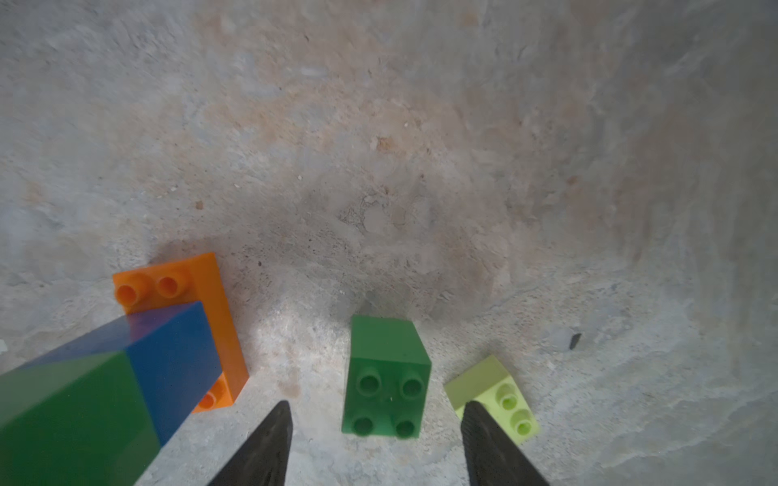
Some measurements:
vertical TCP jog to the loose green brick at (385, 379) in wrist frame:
Up: 0.002 metres.
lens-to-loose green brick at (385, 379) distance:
0.103 metres.
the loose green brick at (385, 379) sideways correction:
Right: 0.002 metres.
